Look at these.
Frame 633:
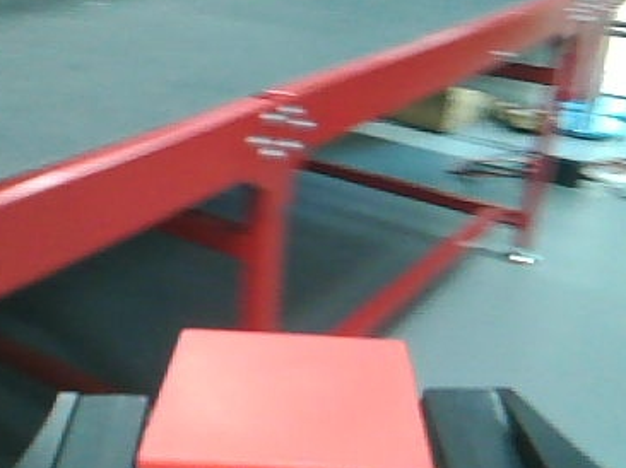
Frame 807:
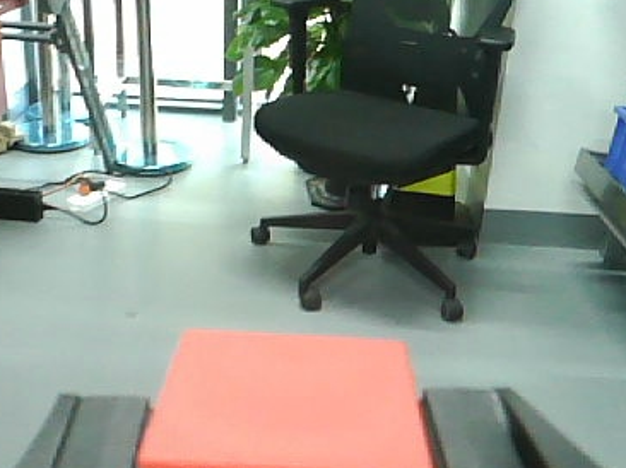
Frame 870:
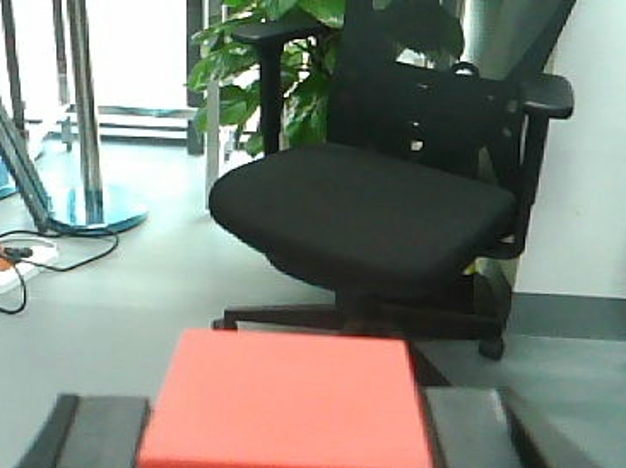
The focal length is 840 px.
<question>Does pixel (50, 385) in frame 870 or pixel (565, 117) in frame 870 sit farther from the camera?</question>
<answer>pixel (50, 385) in frame 870</answer>
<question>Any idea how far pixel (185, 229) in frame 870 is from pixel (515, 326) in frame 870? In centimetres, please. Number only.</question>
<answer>96</answer>
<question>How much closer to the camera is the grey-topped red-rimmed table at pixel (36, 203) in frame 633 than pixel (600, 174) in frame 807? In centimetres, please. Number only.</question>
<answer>131</answer>
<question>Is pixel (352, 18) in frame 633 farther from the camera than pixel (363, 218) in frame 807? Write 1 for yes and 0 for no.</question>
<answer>0</answer>
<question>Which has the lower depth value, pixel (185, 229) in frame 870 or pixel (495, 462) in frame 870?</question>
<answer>pixel (495, 462) in frame 870</answer>
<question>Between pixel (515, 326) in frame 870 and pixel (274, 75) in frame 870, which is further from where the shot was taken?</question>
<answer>pixel (515, 326) in frame 870</answer>
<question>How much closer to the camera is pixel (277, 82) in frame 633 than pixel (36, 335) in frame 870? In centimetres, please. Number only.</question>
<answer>69</answer>
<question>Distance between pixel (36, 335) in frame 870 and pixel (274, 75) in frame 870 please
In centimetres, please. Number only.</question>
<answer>79</answer>
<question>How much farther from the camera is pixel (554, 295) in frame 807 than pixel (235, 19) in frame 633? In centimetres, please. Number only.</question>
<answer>66</answer>
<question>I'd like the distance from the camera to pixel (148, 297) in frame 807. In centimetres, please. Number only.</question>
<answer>212</answer>
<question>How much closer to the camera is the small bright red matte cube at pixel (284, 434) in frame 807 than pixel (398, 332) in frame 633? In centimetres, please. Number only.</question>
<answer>200</answer>
